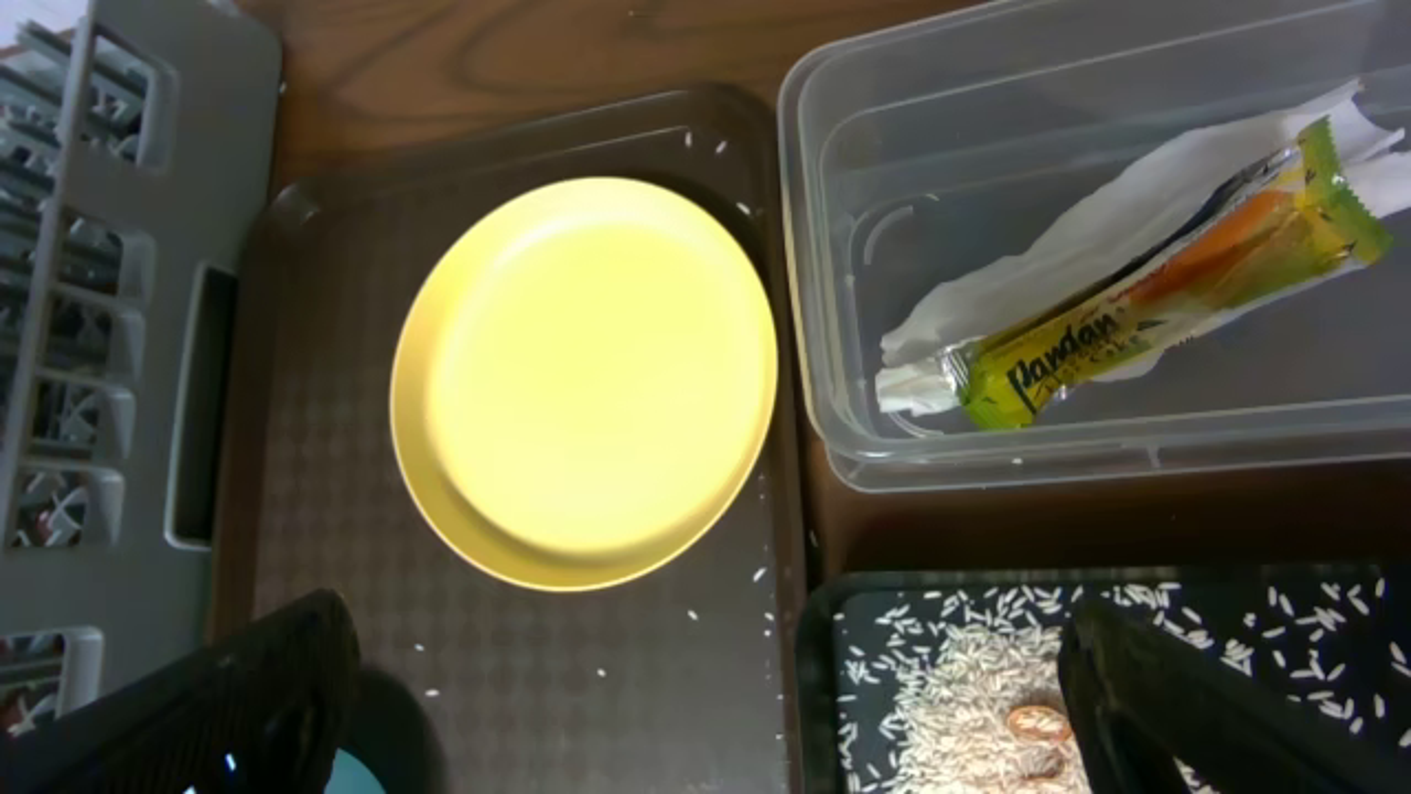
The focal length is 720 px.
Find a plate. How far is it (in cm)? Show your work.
Location: (585, 367)
Opposite edges: (584, 179), (584, 587)
Size in pixels = 587 - 179 = 408 px
Actual size ≈ 18.6 cm
Depth = focal length * actual size / size in pixels = 720 * 18.6 / 408 = 32.8 cm
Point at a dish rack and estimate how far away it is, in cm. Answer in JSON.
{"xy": [139, 95], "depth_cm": 36.3}
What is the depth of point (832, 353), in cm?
29.9
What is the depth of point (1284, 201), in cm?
22.3
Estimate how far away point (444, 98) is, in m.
0.397
